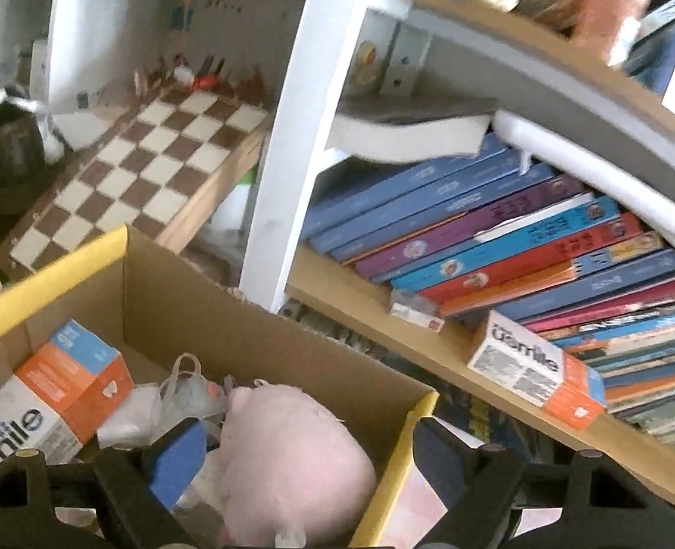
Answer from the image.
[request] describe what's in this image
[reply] A gripper hovers over an open cardboard box holding a pink plush and an orange and white carton, beside shelves of books and a checkered board.
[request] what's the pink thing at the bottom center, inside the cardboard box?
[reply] a plush toy
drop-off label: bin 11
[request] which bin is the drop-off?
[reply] bin 11
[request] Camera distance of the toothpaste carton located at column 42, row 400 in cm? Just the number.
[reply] 21.8
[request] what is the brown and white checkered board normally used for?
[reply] playing chess or checkers
